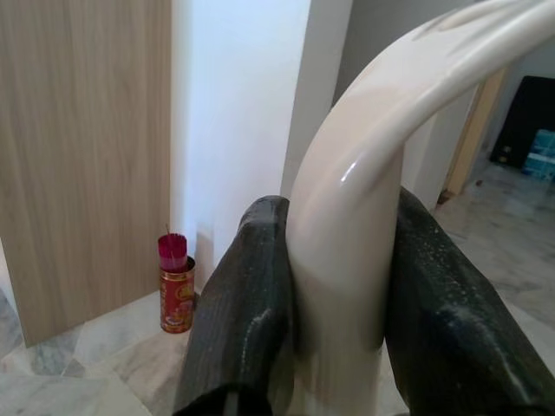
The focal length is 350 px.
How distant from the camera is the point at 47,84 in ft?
2.669

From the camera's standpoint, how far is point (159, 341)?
1.050m

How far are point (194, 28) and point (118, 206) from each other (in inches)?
21.50

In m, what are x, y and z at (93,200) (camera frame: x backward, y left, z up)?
(-0.971, 0.516, 0.006)

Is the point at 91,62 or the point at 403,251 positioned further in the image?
the point at 91,62

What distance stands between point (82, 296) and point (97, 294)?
4.4cm

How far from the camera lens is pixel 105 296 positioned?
1103 mm

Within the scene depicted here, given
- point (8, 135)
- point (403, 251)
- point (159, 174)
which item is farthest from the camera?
point (159, 174)

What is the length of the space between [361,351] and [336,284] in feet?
0.064

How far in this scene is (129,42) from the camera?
0.908 metres

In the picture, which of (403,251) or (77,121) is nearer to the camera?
(403,251)

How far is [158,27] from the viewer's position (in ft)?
3.088

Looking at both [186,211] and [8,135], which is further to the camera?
[186,211]

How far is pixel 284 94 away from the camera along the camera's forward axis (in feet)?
2.578

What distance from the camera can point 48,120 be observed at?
836 millimetres

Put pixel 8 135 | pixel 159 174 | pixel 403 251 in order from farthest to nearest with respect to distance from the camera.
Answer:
pixel 159 174 > pixel 8 135 > pixel 403 251

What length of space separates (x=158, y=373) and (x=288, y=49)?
893mm

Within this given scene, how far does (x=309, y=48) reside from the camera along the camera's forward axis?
2.436 feet

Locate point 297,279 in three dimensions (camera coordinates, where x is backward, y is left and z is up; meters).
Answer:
(-0.065, -0.004, -0.014)

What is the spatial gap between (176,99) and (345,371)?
41.82 inches

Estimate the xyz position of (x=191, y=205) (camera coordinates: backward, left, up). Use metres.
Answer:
(-1.089, 0.271, -0.009)

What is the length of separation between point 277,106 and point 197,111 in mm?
282

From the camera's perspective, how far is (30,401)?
2.767ft
